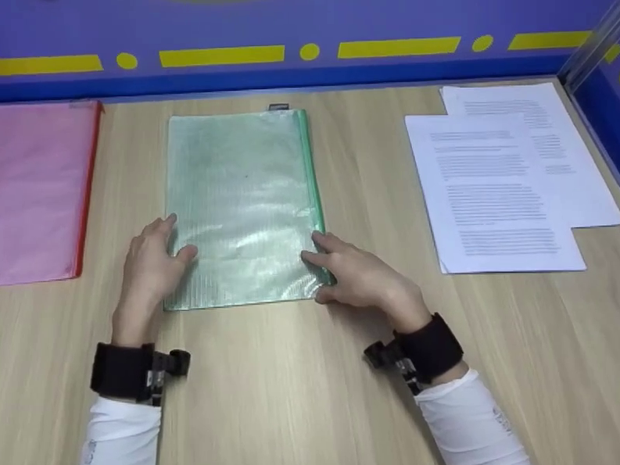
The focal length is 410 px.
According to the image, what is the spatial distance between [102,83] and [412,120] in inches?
21.94

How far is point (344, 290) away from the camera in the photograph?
1.714 ft

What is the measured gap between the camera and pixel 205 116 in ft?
2.34

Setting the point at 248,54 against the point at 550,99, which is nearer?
the point at 248,54

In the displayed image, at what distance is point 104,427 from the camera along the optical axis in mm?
407

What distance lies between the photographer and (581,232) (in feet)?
2.19

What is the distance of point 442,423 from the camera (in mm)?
473

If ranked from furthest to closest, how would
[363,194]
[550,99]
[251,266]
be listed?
[550,99]
[363,194]
[251,266]

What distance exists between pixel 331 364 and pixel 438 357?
142 millimetres

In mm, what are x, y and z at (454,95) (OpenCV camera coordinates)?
(262, -252, 784)

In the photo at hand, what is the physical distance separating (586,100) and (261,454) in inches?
34.38

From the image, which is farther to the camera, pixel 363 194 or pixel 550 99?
pixel 550 99

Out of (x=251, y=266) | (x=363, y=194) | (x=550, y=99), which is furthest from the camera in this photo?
(x=550, y=99)

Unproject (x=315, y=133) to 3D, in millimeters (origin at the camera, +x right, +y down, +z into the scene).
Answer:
(9, -173, 719)

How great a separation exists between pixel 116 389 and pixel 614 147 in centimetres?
90.6

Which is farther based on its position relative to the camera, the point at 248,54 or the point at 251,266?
the point at 248,54

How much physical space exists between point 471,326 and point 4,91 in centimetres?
86.4

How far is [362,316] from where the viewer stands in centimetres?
58.2

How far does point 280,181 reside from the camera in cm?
67.0

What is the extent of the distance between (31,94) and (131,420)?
61.5 centimetres

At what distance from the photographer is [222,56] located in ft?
2.34

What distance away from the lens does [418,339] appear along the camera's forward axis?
1.535 ft

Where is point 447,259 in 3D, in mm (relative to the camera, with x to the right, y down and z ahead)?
(199, 40, 629)
